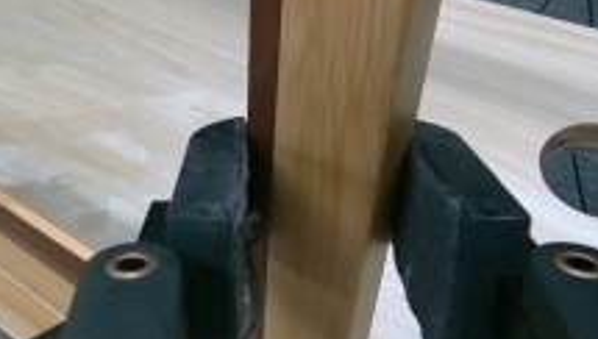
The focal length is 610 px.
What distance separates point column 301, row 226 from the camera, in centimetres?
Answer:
Its depth is about 9.6 cm.
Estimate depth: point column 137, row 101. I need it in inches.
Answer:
Somewhere near 12.9 in.
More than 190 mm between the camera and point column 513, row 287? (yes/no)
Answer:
No
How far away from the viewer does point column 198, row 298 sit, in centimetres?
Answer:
7.5 cm or so.
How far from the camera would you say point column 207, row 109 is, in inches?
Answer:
It's roughly 12.6 in from the lens.
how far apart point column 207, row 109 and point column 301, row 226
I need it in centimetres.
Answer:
roughly 23.2 cm
